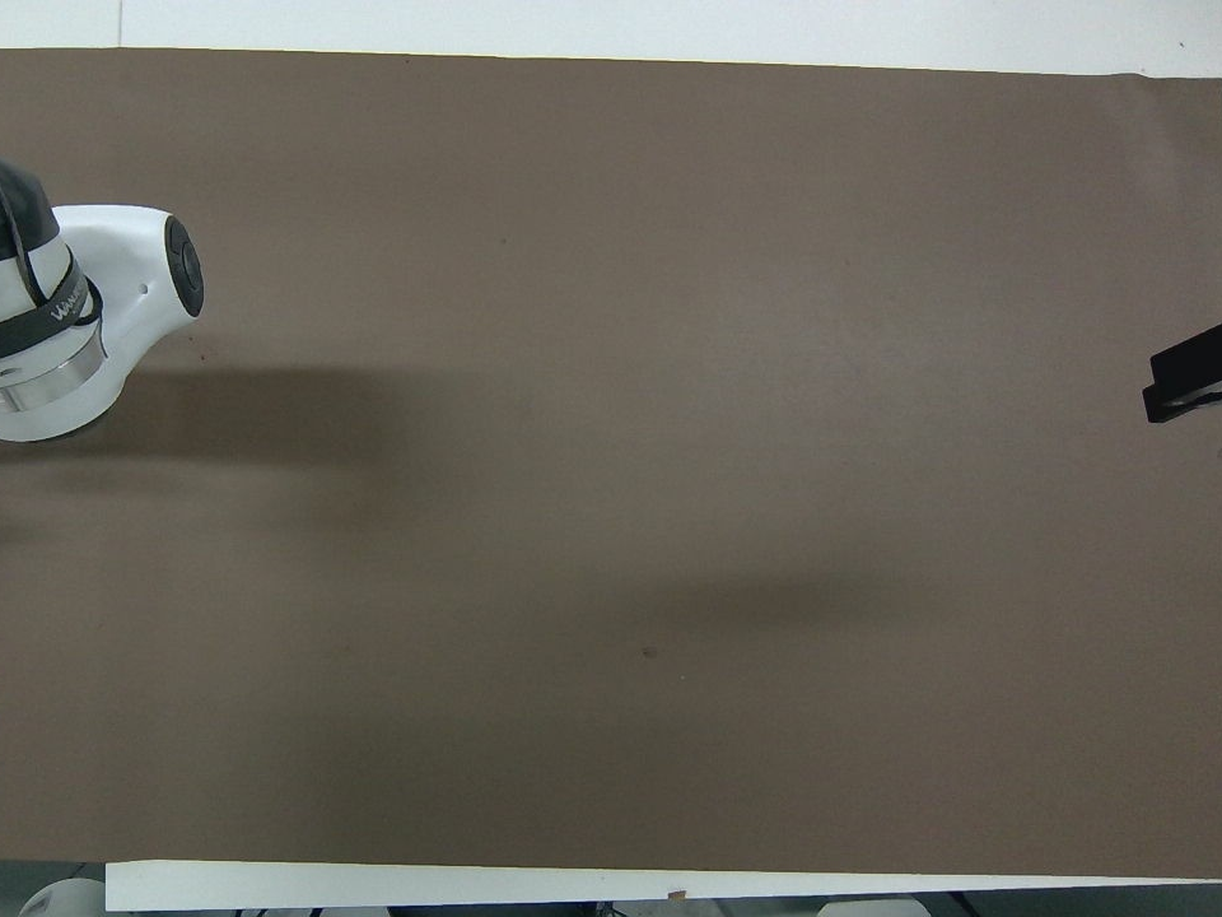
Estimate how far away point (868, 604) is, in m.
0.841
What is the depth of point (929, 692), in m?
0.836
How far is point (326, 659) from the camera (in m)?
0.837
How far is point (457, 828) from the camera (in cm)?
81.8
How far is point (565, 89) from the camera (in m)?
0.881
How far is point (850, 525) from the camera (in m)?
0.846
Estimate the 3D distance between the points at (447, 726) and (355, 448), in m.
0.283
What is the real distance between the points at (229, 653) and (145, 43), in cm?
62.0
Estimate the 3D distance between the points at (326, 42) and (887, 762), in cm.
90.1
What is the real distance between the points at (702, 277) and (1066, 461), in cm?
39.8
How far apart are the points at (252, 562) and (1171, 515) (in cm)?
89.9
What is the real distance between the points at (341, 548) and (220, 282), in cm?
29.5
